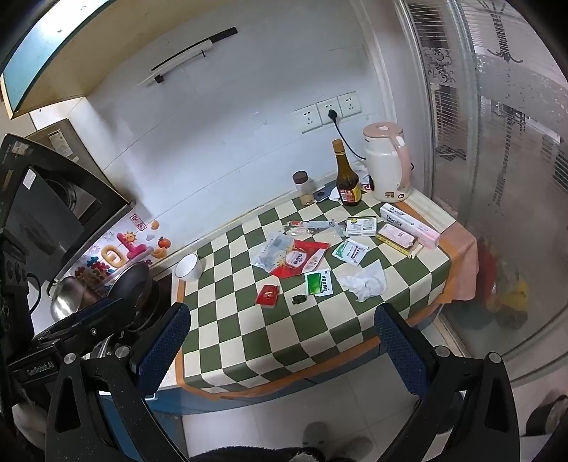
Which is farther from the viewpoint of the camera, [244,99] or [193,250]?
[193,250]

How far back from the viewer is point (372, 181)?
702 mm

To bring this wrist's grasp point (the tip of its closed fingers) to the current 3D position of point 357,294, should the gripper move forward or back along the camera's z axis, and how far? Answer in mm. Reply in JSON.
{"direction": "forward", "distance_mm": 398}

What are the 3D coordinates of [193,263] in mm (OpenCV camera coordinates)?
(-352, 87, 811)

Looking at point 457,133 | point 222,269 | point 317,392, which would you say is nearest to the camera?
point 457,133

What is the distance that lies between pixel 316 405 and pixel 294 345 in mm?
746

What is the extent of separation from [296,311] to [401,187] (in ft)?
1.67

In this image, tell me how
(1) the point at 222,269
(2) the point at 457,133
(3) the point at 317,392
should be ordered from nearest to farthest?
(2) the point at 457,133, (1) the point at 222,269, (3) the point at 317,392

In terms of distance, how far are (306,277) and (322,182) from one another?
467 millimetres

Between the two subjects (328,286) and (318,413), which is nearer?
(328,286)

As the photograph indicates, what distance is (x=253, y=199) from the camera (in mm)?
876

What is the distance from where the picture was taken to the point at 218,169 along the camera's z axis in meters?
0.74

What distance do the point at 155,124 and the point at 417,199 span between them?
93.2cm

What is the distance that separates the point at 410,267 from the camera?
52.4 cm

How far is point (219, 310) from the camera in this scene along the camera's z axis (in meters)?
0.65

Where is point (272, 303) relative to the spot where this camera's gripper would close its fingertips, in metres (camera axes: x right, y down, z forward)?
(-0.030, 0.136, 0.464)

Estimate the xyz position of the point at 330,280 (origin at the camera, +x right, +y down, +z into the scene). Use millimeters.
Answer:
(131, 109, 587)

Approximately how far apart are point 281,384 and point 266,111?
3.019ft

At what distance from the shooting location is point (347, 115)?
0.73 metres

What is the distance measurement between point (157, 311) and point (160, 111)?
0.69 m

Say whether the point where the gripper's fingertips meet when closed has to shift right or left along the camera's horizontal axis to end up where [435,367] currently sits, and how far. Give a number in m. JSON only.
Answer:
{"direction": "right", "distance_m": 0.058}

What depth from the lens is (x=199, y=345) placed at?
0.57 meters

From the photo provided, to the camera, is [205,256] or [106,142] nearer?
[106,142]

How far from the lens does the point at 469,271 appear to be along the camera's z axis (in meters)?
0.49

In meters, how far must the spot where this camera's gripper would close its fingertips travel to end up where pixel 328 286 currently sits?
0.47

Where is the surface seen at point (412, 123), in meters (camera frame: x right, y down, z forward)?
(0.497, -0.452, 0.642)

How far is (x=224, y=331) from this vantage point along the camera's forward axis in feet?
1.91
